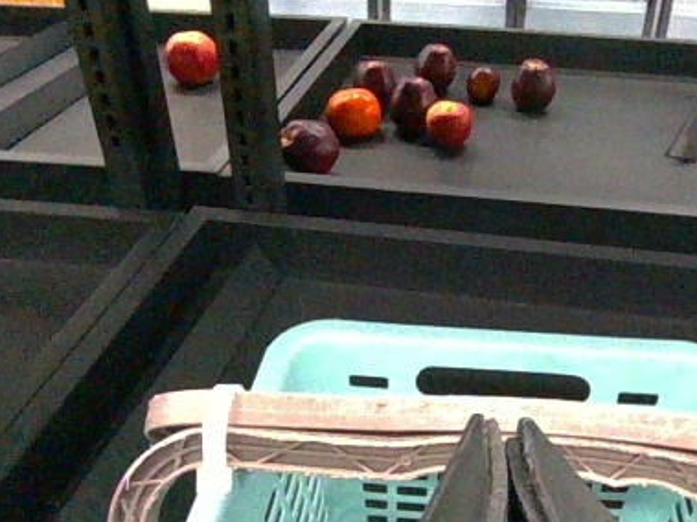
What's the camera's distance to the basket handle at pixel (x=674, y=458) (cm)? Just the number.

21.9

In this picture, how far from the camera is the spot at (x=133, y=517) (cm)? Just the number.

24.9

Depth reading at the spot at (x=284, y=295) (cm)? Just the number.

82.8

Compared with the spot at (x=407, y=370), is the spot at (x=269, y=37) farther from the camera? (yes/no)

yes

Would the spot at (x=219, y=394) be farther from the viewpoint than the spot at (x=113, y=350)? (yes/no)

no

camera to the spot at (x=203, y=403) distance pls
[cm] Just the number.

24.9

